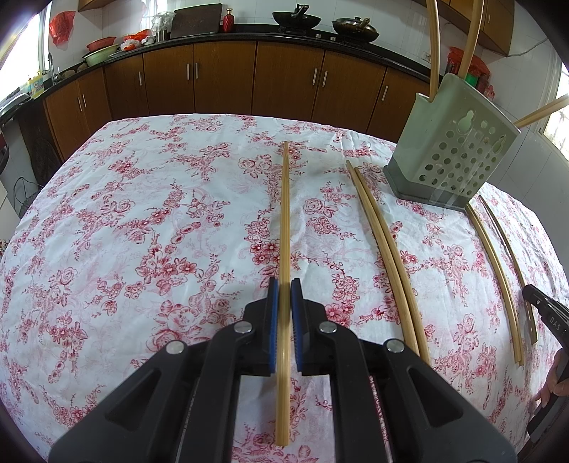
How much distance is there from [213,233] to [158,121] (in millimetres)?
246

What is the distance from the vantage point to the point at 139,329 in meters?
0.099

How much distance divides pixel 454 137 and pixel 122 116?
1.878m

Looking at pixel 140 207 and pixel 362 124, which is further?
pixel 362 124

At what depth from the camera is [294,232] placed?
0.160 meters

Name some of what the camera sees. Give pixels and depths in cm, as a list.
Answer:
- bamboo chopstick [285, 221]: 16.0 cm
- pale green perforated utensil holder [455, 150]: 15.3 cm

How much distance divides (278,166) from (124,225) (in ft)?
0.501

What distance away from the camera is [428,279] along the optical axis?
0.147 m

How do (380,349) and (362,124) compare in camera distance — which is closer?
(380,349)

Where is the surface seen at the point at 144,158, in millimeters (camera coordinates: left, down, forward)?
(154, -83, 198)

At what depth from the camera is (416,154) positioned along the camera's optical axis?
17.4 cm

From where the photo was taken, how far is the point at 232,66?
964 millimetres

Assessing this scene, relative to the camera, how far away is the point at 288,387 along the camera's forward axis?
93 millimetres

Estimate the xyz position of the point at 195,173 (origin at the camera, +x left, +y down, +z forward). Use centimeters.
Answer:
(8.3, -5.5, 18.8)

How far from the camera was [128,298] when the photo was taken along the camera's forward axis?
108 mm

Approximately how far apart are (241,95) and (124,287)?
1.333 meters

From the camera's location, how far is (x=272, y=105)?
1168mm

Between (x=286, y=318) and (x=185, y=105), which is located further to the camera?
(x=185, y=105)
